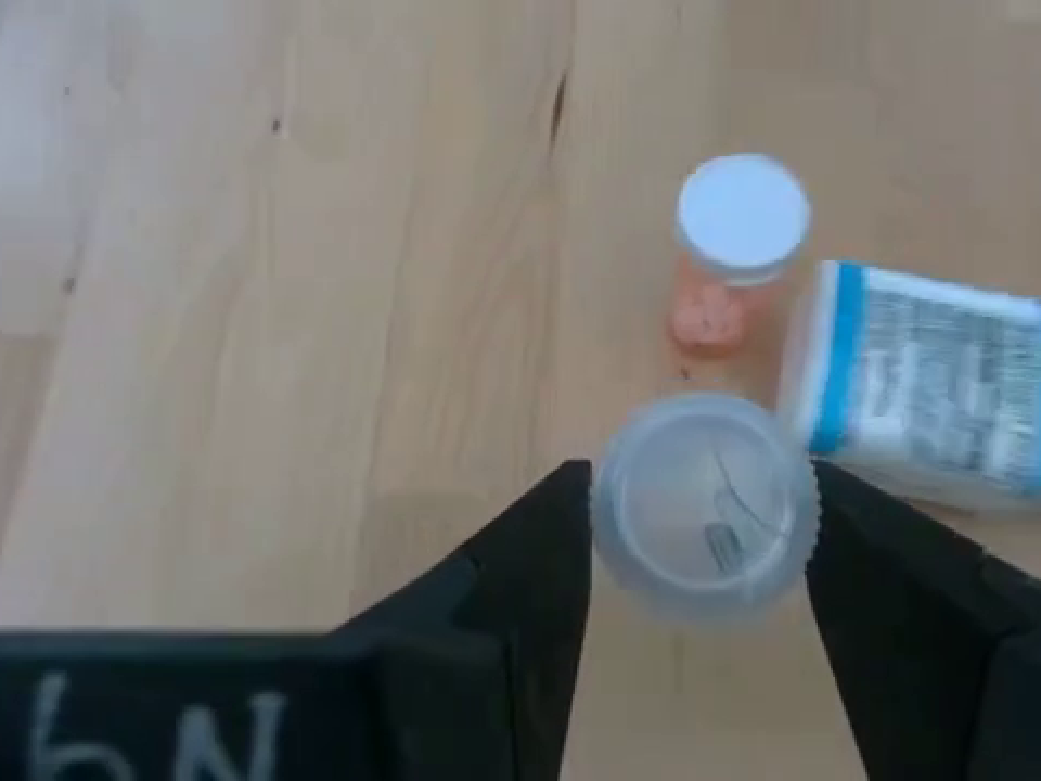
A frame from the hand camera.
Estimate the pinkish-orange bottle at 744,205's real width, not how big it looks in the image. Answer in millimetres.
21 millimetres
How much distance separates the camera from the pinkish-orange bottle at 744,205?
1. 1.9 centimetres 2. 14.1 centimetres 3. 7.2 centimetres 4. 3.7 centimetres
2
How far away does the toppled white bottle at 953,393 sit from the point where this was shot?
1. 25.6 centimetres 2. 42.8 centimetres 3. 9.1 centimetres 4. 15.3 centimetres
4
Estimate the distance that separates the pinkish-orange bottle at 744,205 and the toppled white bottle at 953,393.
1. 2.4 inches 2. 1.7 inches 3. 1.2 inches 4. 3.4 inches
1
